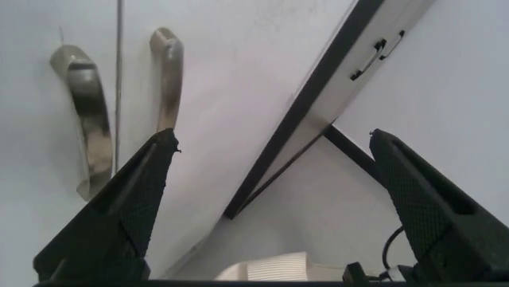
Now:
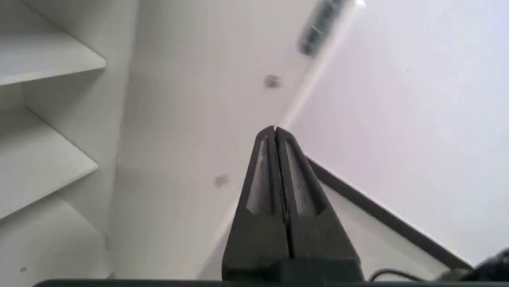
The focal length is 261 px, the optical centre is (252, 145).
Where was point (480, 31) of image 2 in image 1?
out of view
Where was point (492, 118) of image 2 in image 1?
out of view
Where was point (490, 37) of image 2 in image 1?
out of view
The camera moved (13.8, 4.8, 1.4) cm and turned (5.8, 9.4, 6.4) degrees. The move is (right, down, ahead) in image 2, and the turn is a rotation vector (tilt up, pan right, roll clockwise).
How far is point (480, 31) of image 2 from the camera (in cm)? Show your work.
In image 1: out of view, so can't triangulate
Depth by eye ≈ 61.2 cm
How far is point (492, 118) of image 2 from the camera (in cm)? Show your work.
In image 1: out of view, so can't triangulate
Depth by eye ≈ 66.5 cm
